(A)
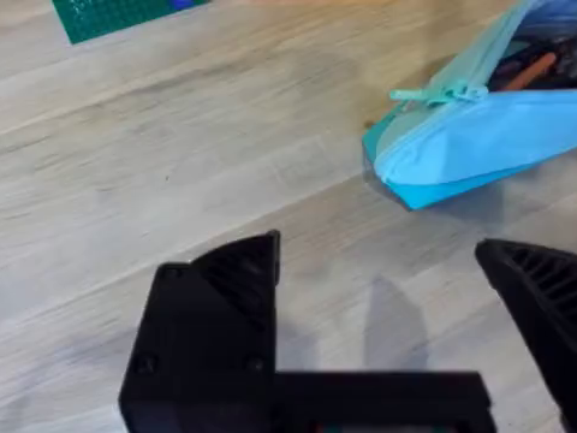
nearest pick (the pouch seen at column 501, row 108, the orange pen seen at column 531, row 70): pouch
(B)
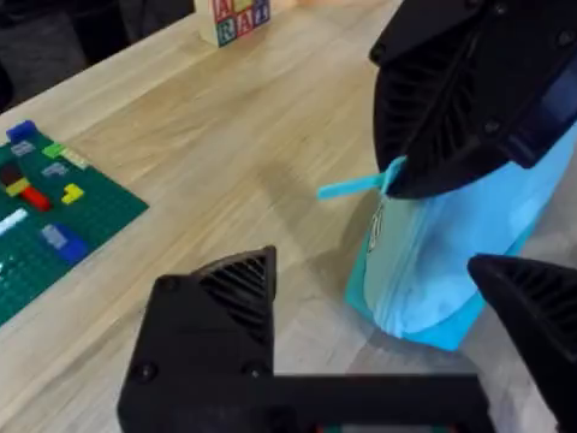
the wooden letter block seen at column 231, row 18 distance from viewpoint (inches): 19.3
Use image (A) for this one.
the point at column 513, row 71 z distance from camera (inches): 14.2
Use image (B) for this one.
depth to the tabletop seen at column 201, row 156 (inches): 15.1
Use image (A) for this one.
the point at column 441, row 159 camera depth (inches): 12.5
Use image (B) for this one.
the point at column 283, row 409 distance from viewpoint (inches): 3.7
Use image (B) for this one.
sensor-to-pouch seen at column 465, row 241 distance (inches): 9.4
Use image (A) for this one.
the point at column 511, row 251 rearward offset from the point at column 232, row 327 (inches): 3.1
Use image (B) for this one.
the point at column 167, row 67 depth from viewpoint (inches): 18.6
